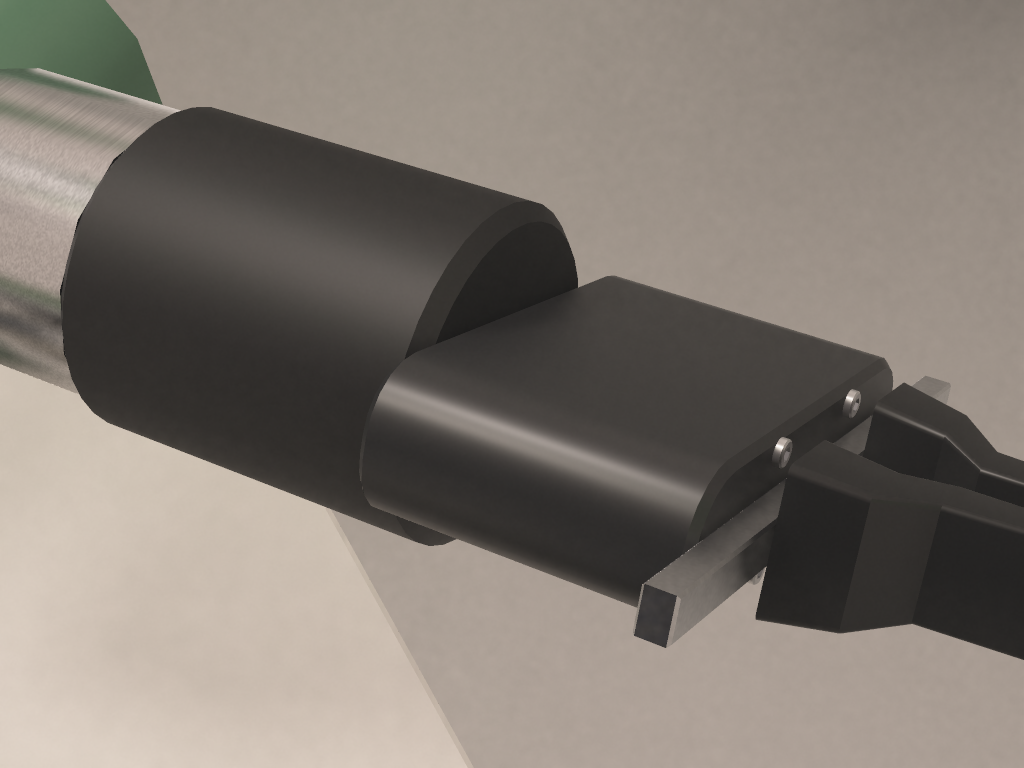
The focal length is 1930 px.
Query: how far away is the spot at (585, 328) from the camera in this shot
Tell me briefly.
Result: The spot at (585, 328) sits 34 centimetres from the camera.
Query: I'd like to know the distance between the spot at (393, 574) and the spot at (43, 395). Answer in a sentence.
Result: The distance of the spot at (393, 574) from the spot at (43, 395) is about 85 centimetres.
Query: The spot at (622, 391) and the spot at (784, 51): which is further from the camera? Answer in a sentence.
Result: Of the spot at (622, 391) and the spot at (784, 51), the one sitting further away is the spot at (784, 51).
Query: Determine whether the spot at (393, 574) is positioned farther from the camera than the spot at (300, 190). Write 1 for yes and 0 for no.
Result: 1
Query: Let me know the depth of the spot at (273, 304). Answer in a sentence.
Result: The spot at (273, 304) lies at roughly 33 centimetres from the camera.
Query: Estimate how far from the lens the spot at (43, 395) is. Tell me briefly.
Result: The camera depth at the spot at (43, 395) is 60 centimetres.
